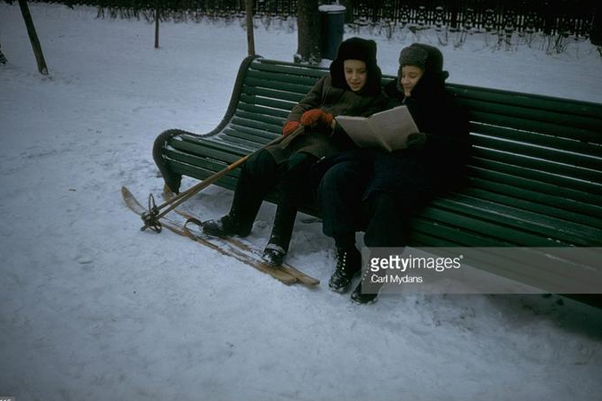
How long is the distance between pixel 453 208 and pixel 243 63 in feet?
8.29

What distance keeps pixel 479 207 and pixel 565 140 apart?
69 centimetres

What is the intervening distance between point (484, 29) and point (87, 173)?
11477 millimetres

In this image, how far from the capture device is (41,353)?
238 centimetres

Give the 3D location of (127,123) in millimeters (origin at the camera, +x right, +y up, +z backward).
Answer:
(-2146, 954, -5906)

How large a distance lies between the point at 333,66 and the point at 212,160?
1135 millimetres

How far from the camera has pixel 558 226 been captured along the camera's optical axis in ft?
8.25

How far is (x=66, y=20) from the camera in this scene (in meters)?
16.8

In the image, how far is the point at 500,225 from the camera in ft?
8.10

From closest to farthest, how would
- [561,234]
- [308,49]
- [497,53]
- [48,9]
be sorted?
[561,234] < [308,49] < [497,53] < [48,9]

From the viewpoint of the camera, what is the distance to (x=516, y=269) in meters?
2.44

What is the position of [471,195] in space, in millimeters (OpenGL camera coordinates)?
(1088, 31, -3037)

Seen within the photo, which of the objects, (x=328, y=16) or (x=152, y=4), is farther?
(x=152, y=4)

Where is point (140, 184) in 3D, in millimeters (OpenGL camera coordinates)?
(-1451, 148, -4303)

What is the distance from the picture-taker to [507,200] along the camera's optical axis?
2.93m

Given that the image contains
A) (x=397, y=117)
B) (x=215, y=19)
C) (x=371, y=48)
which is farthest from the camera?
(x=215, y=19)

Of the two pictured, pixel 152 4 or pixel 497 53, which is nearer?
pixel 497 53

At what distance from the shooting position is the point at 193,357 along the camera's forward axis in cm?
237

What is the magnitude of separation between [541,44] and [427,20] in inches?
134

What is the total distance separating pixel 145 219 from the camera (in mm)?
3445

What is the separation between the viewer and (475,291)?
2.92 m

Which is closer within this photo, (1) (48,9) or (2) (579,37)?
(2) (579,37)

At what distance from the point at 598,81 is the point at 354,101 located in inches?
245
